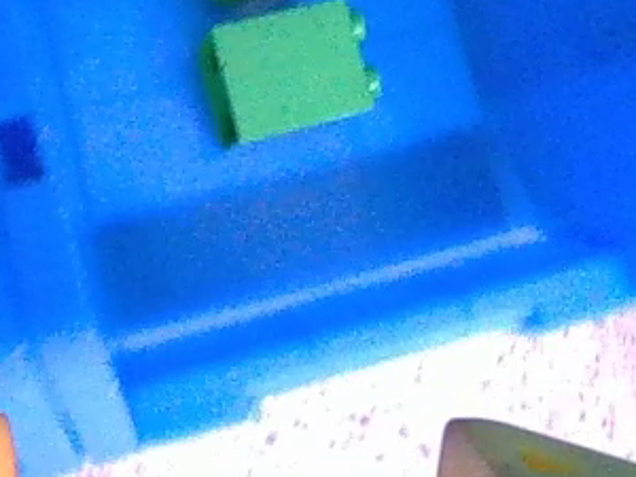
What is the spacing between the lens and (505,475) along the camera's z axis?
0.260 feet

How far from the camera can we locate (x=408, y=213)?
0.258 metres

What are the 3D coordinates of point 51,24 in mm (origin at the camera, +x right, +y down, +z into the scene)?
(-78, -62, 230)

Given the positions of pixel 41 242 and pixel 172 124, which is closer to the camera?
pixel 41 242

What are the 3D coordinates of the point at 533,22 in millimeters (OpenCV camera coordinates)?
(59, -61, 234)

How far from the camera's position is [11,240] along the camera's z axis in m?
0.126

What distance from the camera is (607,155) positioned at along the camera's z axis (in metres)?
0.221

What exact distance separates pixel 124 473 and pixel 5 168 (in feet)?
0.457

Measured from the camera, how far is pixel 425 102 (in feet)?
0.851

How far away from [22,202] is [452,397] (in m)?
0.173

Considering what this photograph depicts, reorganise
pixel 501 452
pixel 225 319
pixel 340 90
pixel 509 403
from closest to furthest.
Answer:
pixel 501 452, pixel 340 90, pixel 225 319, pixel 509 403

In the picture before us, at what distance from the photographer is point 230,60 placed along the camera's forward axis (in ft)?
0.699

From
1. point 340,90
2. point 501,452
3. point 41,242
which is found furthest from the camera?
point 340,90

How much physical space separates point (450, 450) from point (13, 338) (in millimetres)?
70

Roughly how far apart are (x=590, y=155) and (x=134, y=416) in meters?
0.135

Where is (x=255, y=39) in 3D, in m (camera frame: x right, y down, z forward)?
(-0.017, -0.053, 0.214)

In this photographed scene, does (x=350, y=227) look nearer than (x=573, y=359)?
Yes

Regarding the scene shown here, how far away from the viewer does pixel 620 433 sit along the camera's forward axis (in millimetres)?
281

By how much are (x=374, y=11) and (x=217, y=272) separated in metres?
0.094

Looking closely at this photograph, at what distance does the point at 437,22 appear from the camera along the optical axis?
0.261m

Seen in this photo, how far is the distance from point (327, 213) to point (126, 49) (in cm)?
7.8

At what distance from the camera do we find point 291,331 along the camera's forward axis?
210 mm

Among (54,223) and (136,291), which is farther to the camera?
(136,291)
